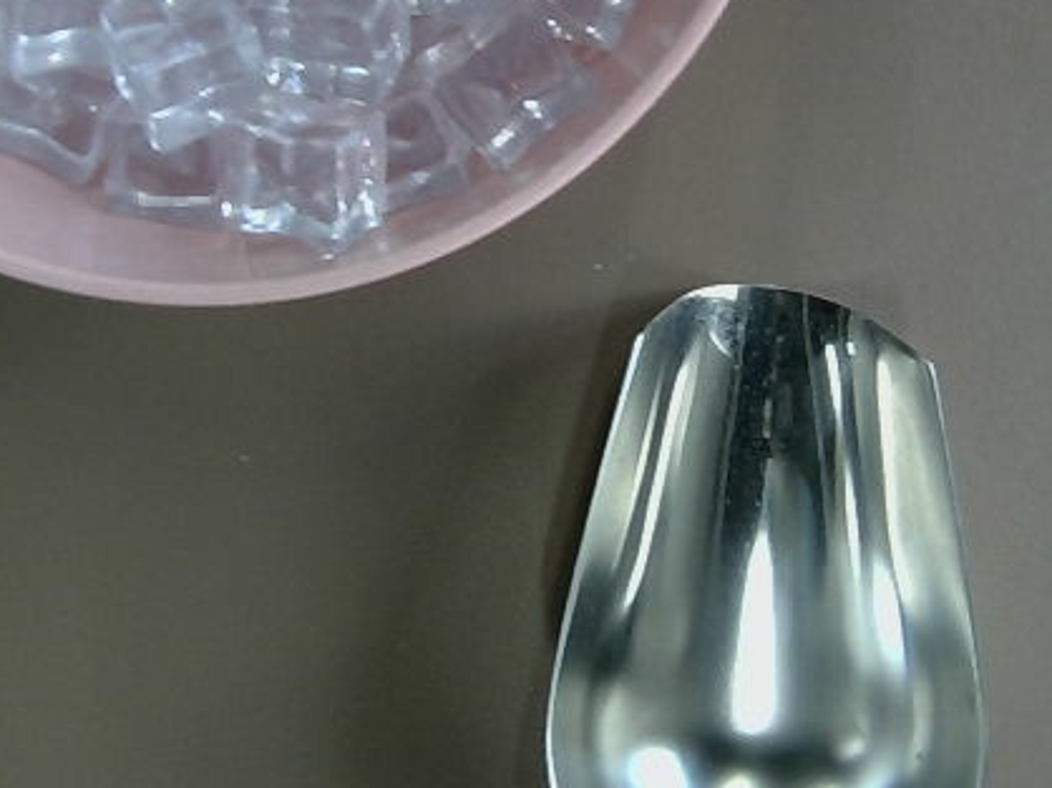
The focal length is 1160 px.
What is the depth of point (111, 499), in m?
0.29
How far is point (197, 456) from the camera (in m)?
0.29
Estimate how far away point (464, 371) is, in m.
0.29
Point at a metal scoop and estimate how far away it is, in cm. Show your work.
Pixel: (768, 713)
Edges: (572, 587), (965, 587)
Apparent size = 965 - 572 = 393 px
Actual size ~ 9.1 cm
Distance from the camera = focal length * actual size / apparent size = 1160 * 9.1 / 393 = 26.9 cm
